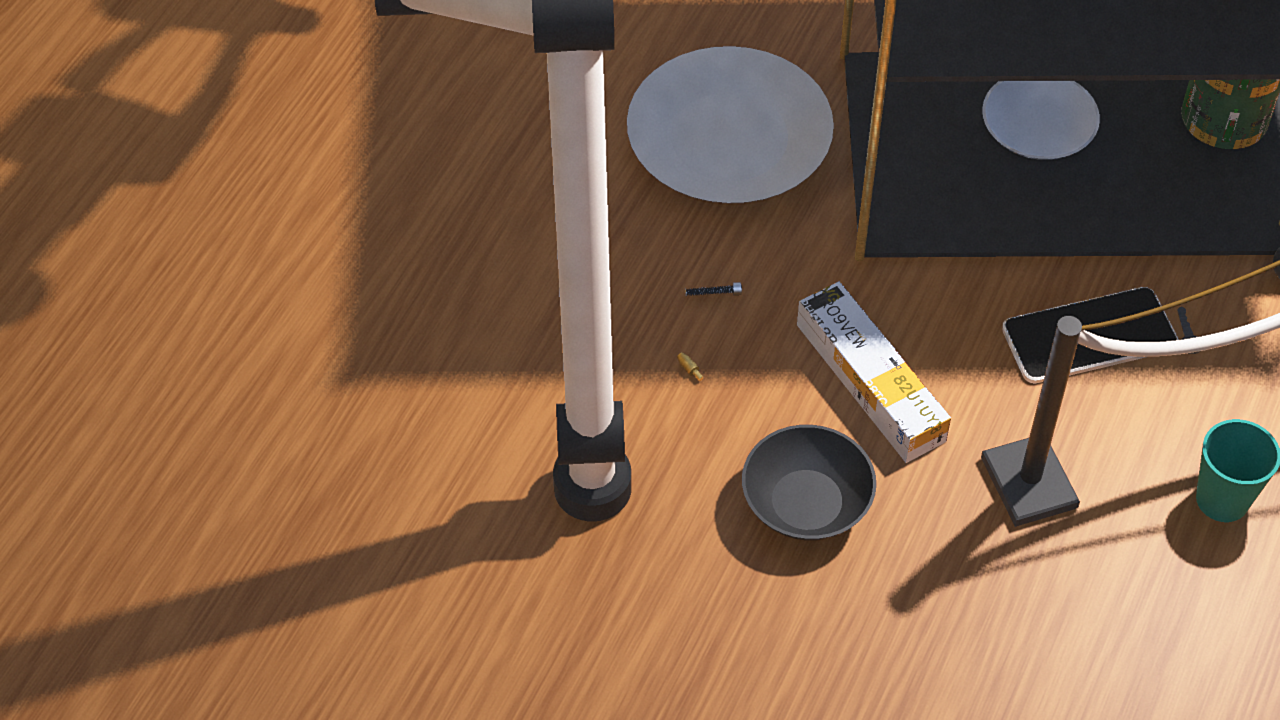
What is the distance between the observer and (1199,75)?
194.4 cm

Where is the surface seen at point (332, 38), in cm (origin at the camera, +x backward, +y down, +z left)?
(-232.0, -33.2, 31.8)

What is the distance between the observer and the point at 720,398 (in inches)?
81.08

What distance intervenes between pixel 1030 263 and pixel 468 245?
539 mm

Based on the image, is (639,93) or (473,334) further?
(639,93)

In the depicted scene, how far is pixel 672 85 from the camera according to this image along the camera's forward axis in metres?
2.261

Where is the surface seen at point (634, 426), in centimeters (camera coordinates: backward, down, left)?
(-204.2, 6.0, 0.5)

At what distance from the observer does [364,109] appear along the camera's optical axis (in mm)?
2264

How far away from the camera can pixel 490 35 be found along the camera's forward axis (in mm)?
2322

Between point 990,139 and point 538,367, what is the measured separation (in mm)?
518

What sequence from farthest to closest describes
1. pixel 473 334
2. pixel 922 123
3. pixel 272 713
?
pixel 922 123 → pixel 473 334 → pixel 272 713

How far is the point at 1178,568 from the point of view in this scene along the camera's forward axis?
1.954m

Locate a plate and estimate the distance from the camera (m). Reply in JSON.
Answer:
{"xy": [730, 124], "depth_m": 2.245}

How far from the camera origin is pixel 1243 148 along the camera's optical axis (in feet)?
7.285

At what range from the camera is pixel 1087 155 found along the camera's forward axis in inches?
87.25

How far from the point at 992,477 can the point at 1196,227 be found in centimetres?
36.0

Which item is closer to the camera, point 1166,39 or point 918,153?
point 1166,39

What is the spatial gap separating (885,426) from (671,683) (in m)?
0.316
